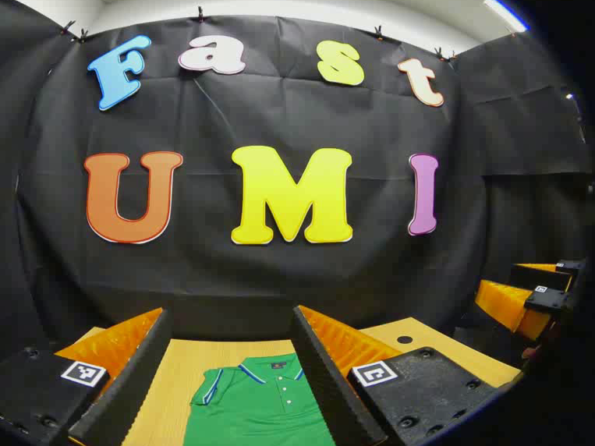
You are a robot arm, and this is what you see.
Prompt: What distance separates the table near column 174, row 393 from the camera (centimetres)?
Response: 34.9

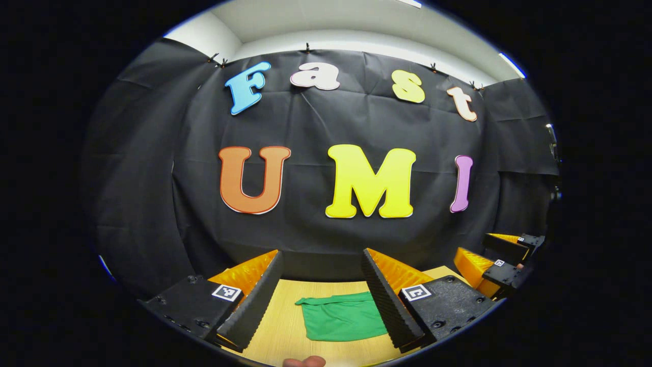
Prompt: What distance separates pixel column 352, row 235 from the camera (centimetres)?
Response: 56.3

